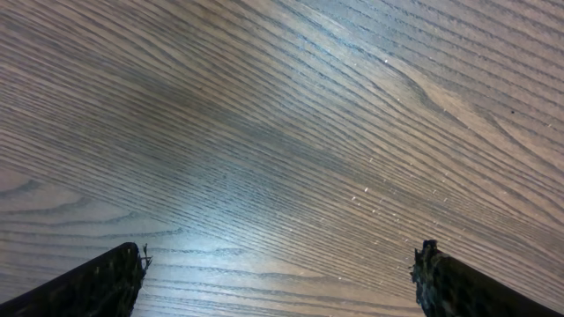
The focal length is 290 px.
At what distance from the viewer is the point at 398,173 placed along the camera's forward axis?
8.04 inches

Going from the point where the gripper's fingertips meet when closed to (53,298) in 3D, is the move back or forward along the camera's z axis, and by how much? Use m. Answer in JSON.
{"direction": "back", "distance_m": 0.034}

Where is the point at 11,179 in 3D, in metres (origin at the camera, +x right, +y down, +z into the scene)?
(-0.169, 0.013, 0.176)

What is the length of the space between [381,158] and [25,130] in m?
0.222

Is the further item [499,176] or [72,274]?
[499,176]

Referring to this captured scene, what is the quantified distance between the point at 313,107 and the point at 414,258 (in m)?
0.154

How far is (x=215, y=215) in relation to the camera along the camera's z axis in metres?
0.200

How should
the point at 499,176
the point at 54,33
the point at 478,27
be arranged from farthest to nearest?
1. the point at 499,176
2. the point at 478,27
3. the point at 54,33

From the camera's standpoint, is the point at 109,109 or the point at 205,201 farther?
the point at 205,201

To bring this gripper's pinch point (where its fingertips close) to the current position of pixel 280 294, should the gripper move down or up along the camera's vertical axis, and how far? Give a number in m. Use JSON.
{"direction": "down", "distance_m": 0.076}

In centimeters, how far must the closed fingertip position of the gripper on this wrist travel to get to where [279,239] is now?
12.0

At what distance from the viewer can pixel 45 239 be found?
19.2 centimetres

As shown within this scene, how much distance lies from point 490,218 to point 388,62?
0.157 m

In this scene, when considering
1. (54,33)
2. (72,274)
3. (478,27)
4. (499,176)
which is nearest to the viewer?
(72,274)

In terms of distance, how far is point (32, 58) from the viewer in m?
0.155

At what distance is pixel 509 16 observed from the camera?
6.89 inches

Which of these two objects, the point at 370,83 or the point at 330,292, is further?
the point at 330,292

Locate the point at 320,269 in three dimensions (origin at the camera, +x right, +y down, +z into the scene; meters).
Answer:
(0.029, 0.087, 0.226)

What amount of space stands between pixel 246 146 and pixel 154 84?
6.5 cm

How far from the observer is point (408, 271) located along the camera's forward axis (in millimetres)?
238

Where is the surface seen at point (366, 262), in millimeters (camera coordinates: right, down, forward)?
(66, 83, 229)

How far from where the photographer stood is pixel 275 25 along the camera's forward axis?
0.163 m

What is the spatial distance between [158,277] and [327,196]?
140 millimetres

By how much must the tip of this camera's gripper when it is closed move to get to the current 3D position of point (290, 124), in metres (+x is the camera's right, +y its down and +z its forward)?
(0.005, -0.056, 0.088)

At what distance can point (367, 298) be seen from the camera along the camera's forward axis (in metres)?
0.243

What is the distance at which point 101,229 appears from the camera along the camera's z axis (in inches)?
7.63

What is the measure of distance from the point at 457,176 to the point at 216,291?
203 mm
